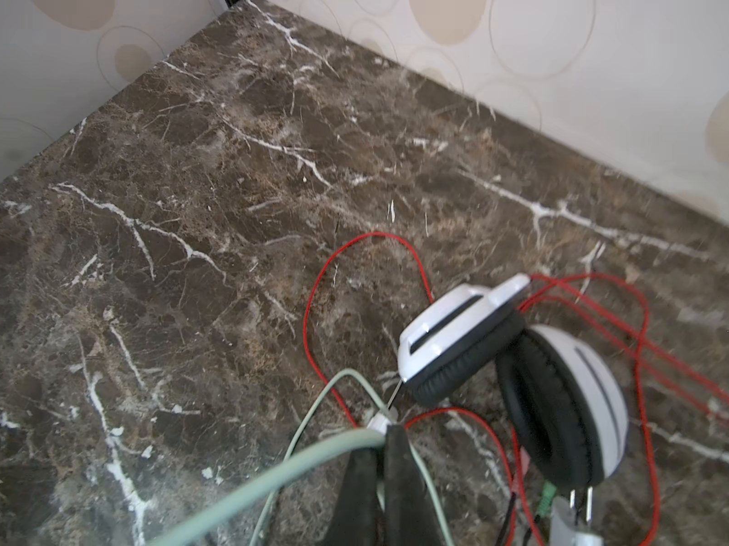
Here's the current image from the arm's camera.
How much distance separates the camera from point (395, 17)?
39.9 cm.
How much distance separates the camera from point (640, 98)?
27.8 cm.
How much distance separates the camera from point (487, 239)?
32.1 cm.
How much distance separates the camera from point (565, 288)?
29.1 cm.
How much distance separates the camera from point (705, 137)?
26.3 cm.
